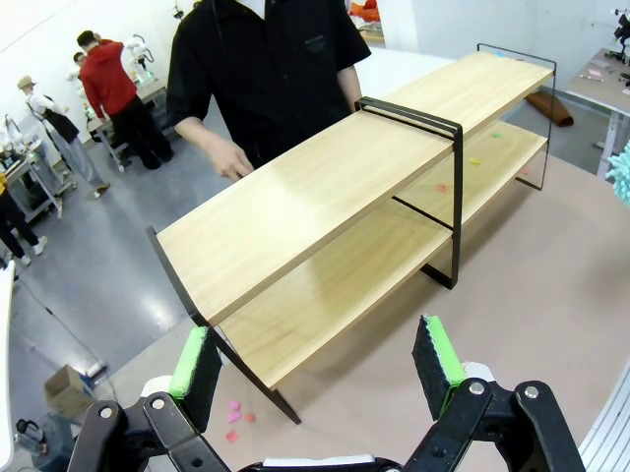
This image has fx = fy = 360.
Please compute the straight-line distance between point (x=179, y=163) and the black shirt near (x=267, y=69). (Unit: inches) I get 116.1 in.
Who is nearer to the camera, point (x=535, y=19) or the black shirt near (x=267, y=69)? The closer one is the black shirt near (x=267, y=69).
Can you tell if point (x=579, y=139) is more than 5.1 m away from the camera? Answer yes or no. no
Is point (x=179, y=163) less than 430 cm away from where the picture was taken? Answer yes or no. yes
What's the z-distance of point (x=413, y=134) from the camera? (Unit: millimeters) It's about 485 mm away.
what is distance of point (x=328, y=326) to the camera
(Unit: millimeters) Around 514 mm.
